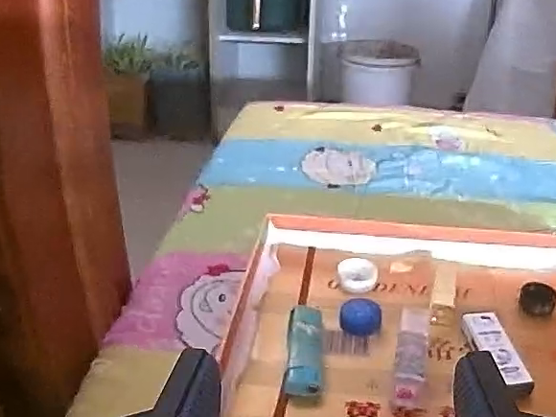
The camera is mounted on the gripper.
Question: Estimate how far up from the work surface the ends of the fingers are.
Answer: 18.3cm

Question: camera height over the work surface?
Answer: 27.7cm

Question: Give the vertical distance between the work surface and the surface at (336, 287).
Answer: 0.0cm

